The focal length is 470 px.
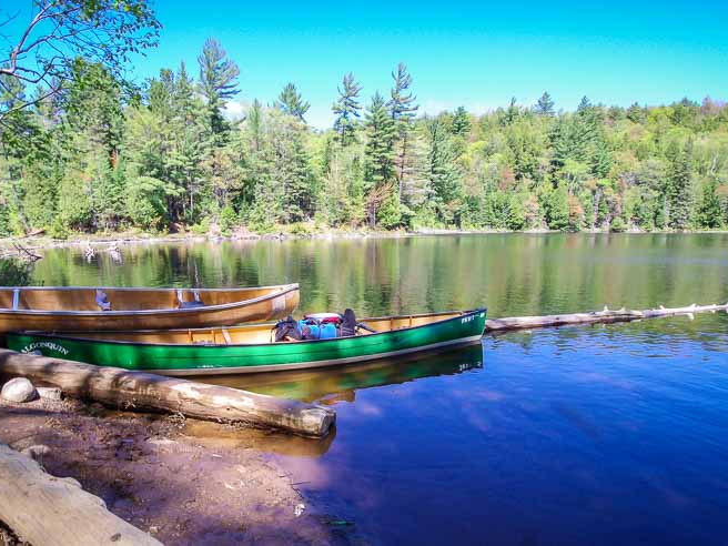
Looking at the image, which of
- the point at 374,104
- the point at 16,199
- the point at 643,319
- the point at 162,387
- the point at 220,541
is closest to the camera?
the point at 220,541

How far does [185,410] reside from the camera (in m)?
7.45

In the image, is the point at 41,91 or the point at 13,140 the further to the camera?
the point at 41,91

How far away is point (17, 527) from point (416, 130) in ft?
244

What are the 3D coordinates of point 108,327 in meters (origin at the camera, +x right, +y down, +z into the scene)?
(-6.21, 1.33, 10.98)

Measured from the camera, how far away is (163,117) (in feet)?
201

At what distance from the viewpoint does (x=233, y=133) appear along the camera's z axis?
63.9 metres

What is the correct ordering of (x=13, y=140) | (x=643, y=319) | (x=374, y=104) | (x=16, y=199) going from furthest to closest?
(x=374, y=104) > (x=16, y=199) > (x=643, y=319) > (x=13, y=140)

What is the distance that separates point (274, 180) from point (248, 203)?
537 cm

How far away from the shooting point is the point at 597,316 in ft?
60.0

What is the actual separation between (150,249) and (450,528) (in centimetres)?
4667

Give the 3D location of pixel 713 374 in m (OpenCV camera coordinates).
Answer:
(8.96, 2.62, 12.79)

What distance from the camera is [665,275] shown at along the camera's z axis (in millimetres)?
30883

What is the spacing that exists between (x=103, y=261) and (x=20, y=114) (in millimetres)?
30262

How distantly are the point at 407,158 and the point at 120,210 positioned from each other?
41365 millimetres

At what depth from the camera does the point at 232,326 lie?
40.2 feet

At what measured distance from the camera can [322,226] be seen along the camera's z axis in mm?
67361

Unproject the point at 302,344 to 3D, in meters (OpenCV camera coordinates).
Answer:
(-1.51, 1.73, 11.30)

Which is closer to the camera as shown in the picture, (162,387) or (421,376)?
(162,387)

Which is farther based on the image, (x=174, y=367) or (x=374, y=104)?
(x=374, y=104)

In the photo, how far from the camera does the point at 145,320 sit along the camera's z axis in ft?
37.7

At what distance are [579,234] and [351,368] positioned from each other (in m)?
76.4

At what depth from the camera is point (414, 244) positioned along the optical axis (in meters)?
53.9
